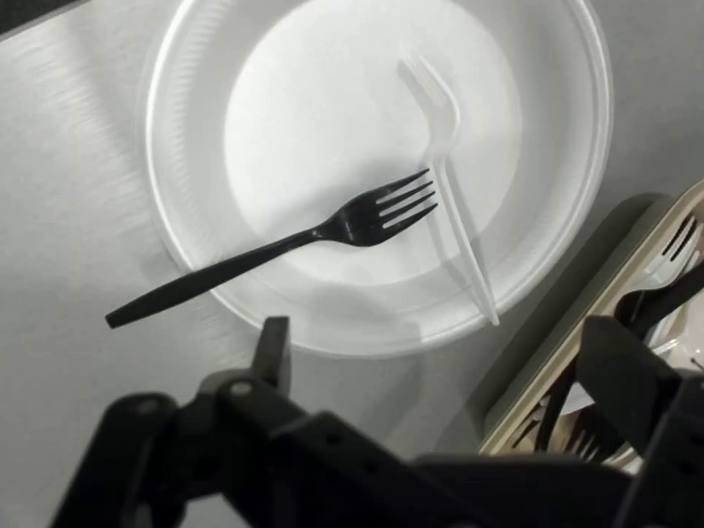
I need the actual distance from point (625, 297) to point (296, 175), not the on-screen one. Give it in inches. Digits only.
8.2
which of point (567, 371) and point (46, 139) does the camera see from farther away
point (567, 371)
Which has the lower depth value, point (656, 298) or point (296, 175)?
point (296, 175)
How far apart are point (656, 298) and point (567, 371) in real space, point to point (inches)? Digits only.
2.6
What's the z-distance of point (625, 297) from the camera (inches)? Digits only.
12.8
Let me know the depth of point (378, 336). Give it in inches. Digits only.
11.8
How far into the scene is point (582, 279), counting from the camera (inches)? Digits only.
13.1
